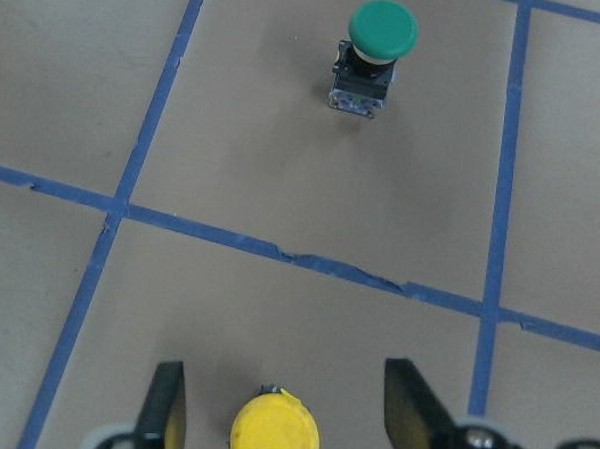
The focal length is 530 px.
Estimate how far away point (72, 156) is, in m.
0.353
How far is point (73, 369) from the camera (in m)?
0.310
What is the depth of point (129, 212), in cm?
34.1
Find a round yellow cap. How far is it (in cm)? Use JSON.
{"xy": [273, 429], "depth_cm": 23.0}
